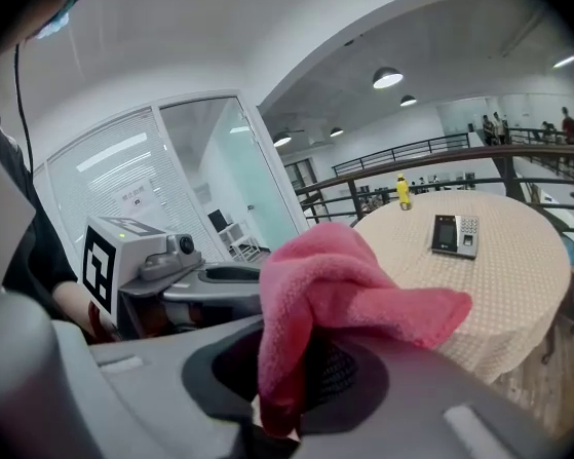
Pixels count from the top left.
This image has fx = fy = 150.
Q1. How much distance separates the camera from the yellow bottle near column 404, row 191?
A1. 77.1cm

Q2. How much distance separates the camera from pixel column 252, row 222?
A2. 299.0cm

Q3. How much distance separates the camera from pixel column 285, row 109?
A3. 453.9cm

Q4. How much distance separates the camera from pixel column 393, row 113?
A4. 469.4cm

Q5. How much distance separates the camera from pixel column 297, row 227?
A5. 207.2cm

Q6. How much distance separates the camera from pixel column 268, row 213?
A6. 238.3cm

